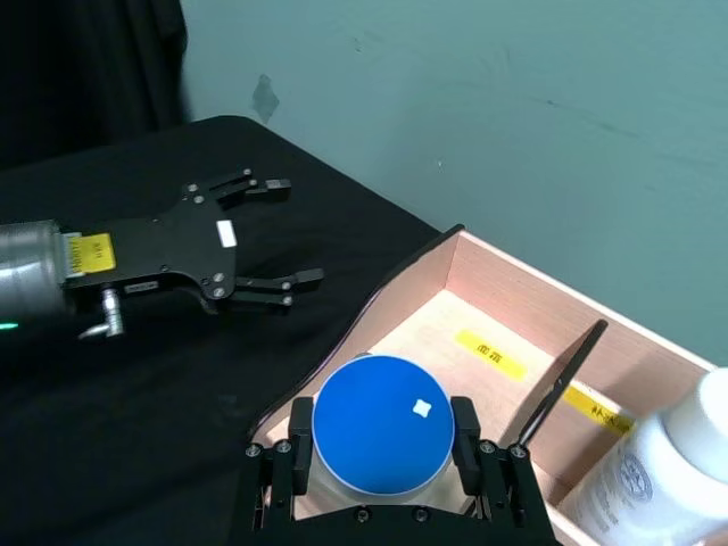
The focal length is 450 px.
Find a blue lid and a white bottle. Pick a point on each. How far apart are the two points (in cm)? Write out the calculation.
Blue lid: pixel (382, 414), depth ~ 14.9 cm
White bottle: pixel (655, 491), depth ~ 17.2 cm
Difference in the image plane ~ 11.3 cm
Depth difference = 17.2 - 14.9 = 2.3 cm
Total distance = sqrt(difference in the image plane**2 + depth difference**2) = sqrt(11.3**2 + 2.3**2) = 11.5 cm
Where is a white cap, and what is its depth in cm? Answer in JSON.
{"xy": [696, 423], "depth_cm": 15.6}
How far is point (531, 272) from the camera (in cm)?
28.5
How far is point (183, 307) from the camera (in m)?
0.421
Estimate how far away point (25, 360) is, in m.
0.368
